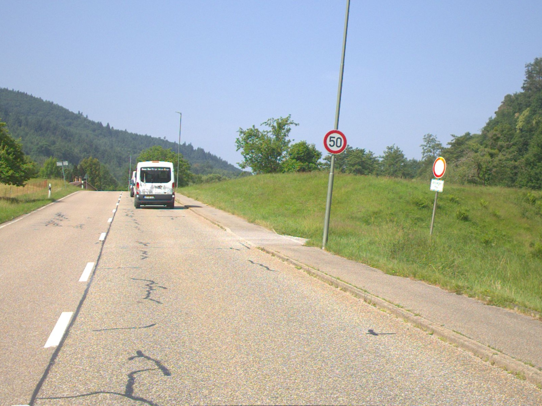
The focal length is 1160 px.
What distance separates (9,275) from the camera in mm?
18928

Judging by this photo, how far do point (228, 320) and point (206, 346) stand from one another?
2.08 m

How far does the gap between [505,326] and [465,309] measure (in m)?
1.70

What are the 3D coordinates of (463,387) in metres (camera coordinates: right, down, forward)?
(1.46, 1.39, 8.83)

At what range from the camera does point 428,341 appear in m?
11.5

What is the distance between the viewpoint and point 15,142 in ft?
225

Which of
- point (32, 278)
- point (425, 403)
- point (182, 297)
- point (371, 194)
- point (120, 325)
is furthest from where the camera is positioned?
point (371, 194)

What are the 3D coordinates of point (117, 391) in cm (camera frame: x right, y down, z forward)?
(-114, 139, 859)

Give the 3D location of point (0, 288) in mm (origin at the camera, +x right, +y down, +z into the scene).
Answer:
(-3951, 1242, 16938)

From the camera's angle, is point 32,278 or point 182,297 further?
point 32,278

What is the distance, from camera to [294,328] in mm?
12451

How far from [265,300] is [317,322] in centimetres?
254

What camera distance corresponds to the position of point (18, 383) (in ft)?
29.2

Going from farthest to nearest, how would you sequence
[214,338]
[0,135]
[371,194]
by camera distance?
[0,135] → [371,194] → [214,338]

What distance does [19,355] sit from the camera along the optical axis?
10409mm

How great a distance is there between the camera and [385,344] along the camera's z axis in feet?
36.6

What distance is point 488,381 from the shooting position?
359 inches

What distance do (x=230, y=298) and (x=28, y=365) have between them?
19.4ft

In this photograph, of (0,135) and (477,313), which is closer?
(477,313)

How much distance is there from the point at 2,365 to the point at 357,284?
8.07 meters

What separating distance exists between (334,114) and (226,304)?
44.9 feet

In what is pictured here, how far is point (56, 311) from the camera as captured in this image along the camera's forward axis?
1386 centimetres

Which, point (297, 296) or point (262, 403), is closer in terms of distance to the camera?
point (262, 403)
